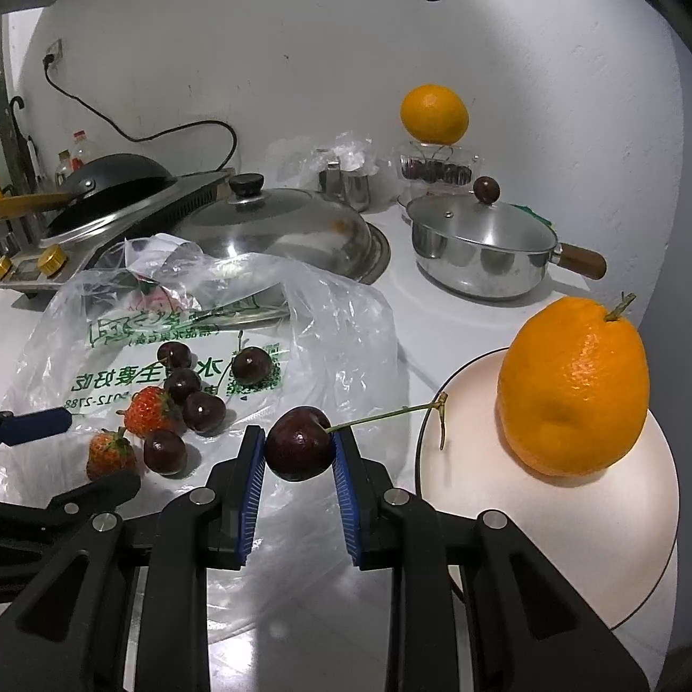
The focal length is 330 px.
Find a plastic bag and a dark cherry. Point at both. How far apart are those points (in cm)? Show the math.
Plastic bag: at (152, 291), depth ≈ 28.1 cm
Dark cherry: at (300, 447), depth ≈ 10.7 cm
Difference across the image ≈ 16.1 cm
Depth difference = 28.1 − 10.7 = 17.4 cm
Distance = √(difference across the image² + depth difference²) = √(16.1² + 17.4²) = 23.7 cm
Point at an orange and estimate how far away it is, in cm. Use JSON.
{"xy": [433, 114], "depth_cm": 30.7}
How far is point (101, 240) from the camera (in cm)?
33.0
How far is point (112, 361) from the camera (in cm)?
27.4
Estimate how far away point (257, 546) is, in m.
0.14
